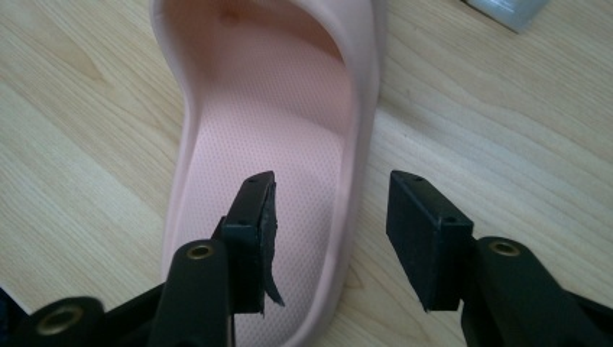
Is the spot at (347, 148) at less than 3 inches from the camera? no
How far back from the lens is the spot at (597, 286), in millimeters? 152 millimeters
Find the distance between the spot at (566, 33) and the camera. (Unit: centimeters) 18.0 centimeters
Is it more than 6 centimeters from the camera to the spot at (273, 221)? yes
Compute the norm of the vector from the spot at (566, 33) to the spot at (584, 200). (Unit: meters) 0.096 meters
